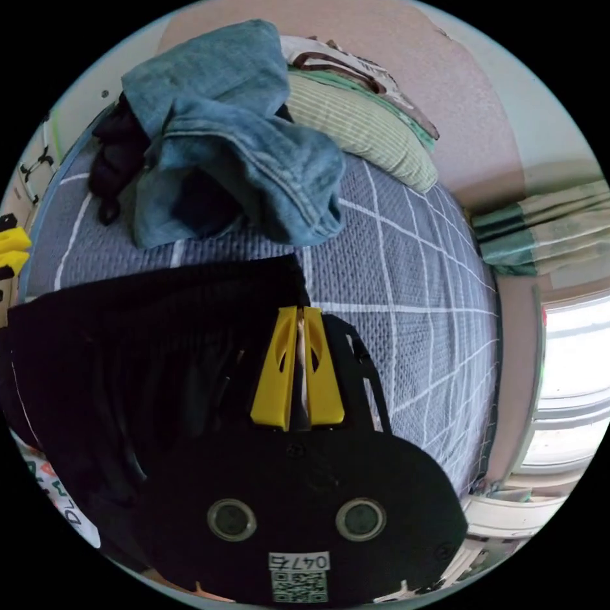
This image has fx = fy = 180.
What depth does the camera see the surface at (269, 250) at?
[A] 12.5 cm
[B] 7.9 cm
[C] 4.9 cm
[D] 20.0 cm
D
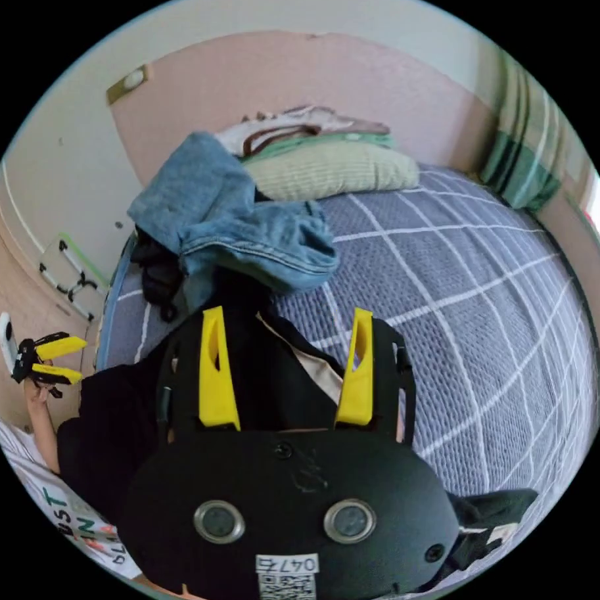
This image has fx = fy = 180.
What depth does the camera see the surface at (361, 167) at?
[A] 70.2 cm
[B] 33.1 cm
B
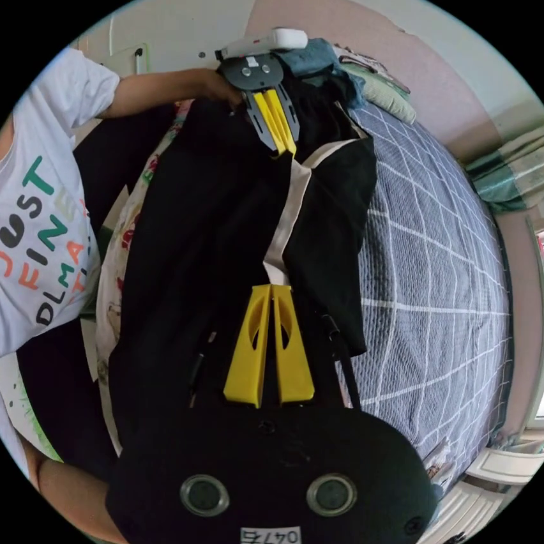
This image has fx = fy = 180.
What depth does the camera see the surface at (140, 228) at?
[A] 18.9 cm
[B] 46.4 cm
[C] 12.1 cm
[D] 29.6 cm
A
